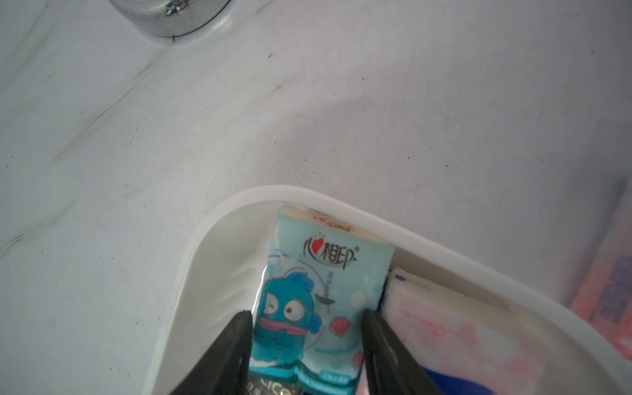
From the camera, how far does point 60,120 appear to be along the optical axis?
0.216m

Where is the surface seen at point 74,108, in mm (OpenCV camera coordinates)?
(-223, -79, 210)

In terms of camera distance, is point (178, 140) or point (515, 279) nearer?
point (515, 279)

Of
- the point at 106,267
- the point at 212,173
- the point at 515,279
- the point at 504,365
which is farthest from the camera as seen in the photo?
the point at 106,267

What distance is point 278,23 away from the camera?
150mm

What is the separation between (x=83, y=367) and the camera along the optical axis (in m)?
0.218

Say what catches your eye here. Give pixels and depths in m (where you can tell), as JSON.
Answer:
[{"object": "dark pack", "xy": [270, 387]}, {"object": "teal pack", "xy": [329, 274], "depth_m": 0.089}]

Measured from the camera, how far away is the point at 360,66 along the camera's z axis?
0.136 meters

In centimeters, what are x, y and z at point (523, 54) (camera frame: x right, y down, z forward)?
(11.0, -6.9, 11.3)

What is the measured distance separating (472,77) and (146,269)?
268mm

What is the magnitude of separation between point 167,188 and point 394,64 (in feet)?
0.614

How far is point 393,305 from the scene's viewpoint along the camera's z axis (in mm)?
83

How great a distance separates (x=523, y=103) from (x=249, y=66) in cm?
16.4

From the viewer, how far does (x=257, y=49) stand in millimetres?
155

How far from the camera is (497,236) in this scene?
11.9cm

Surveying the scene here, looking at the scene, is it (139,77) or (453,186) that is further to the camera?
(139,77)

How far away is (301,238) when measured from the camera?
9.2 cm

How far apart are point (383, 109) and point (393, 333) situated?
110 mm
